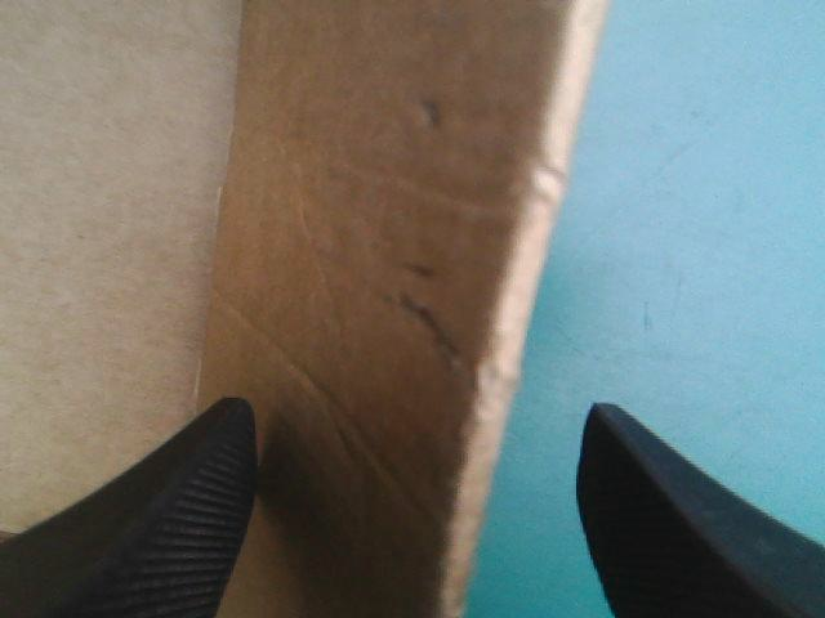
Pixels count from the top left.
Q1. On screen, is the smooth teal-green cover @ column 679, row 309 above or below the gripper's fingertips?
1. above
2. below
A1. 1

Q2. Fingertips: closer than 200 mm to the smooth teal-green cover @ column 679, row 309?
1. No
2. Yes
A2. 2

